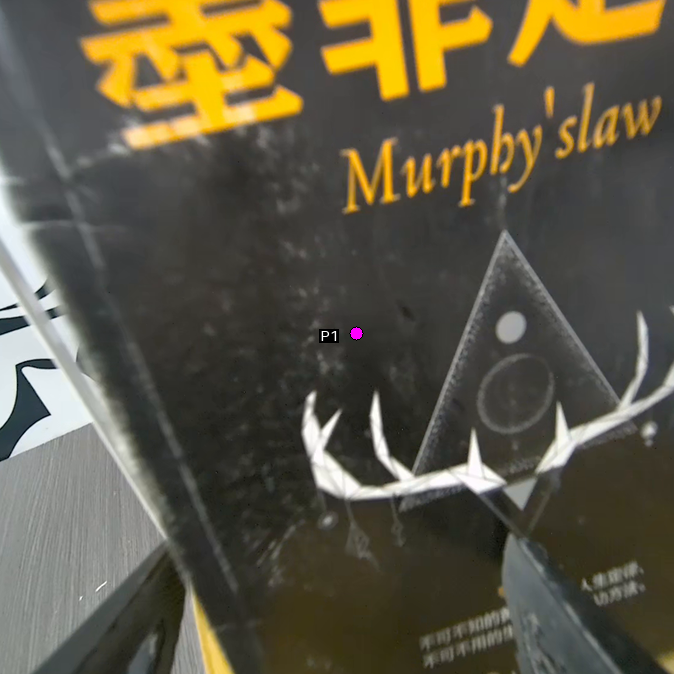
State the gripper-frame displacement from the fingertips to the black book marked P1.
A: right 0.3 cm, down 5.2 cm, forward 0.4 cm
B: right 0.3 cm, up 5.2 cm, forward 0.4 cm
B: right 0.3 cm, up 5.2 cm, forward 0.4 cm
